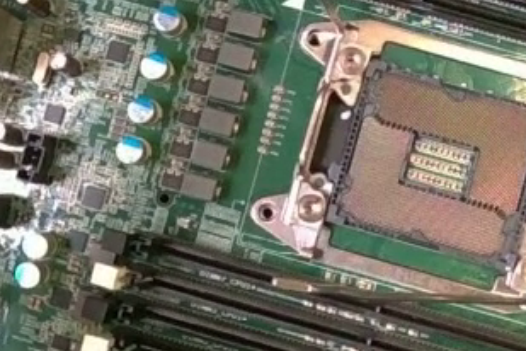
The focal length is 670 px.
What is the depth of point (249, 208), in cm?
21.0
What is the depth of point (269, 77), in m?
0.21
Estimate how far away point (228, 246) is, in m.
0.21
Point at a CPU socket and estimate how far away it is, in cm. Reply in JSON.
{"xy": [480, 176], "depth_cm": 20.6}
